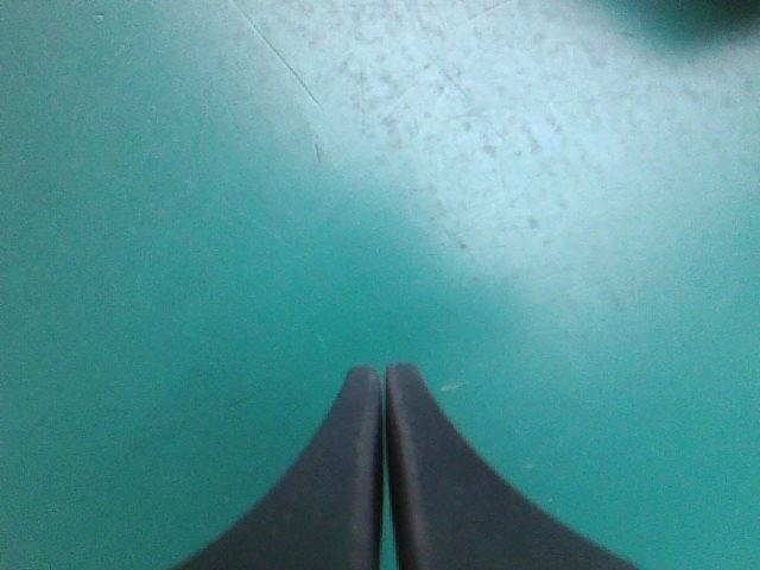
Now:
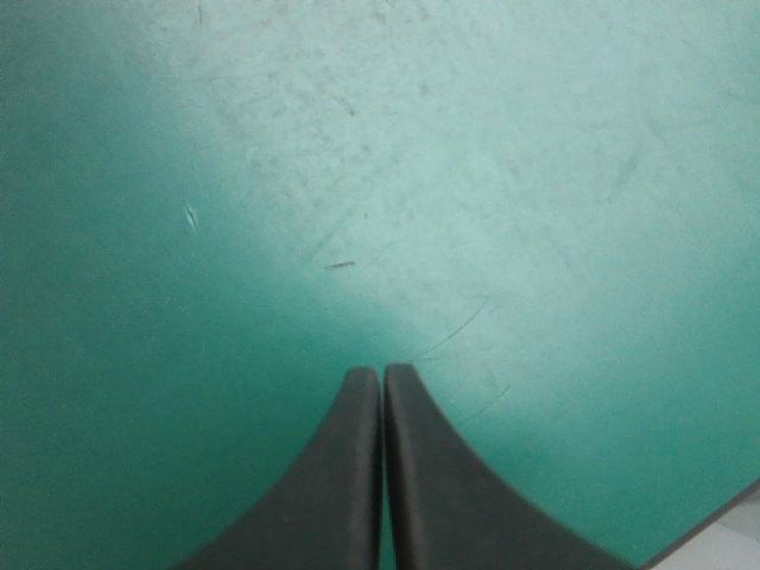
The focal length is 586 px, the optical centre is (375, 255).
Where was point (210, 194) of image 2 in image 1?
[338, 324]
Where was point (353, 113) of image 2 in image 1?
[465, 248]
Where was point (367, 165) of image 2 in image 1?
[478, 297]
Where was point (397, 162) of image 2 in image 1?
[505, 293]
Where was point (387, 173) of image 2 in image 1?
[496, 304]
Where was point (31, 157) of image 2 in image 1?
[182, 293]
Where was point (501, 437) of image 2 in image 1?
[590, 529]
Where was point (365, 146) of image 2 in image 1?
[476, 279]
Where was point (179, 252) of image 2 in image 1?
[314, 374]
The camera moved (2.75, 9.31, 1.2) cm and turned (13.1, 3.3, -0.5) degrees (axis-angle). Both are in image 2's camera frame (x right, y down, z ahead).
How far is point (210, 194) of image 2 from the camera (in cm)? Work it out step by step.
In image 1: (338, 324)
Lens distortion: small
Without the rotation = (338, 324) rotated by (-13.1, -3.3, 0.5) degrees = (300, 466)
Parallax in y = 466 − 194 = 272 px
Pixels from centre = 466 − 255 = 211 px
Depth = (focal length × move down − pixels from centre × move ahead) / parallax = (586 × 9.31 − 211 × 1.2) / 272 = (5455.66 − 253.2) / 272 = 5202.46 / 272 = 19.1 cm
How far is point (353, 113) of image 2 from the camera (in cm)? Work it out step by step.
In image 1: (465, 248)
Lens distortion: small
Without the rotation = (465, 248) rotated by (-13.1, -3.3, 0.5) degrees = (432, 384)
Parallax in y = 384 − 113 = 271 px
Pixels from centre = 384 − 255 = 129 px
Depth = (focal length × move down − pixels from centre × move ahead) / parallax = (586 × 9.31 − 129 × 1.2) / 271 = (5455.66 − 154.8) / 271 = 5300.86 / 271 = 19.6 cm
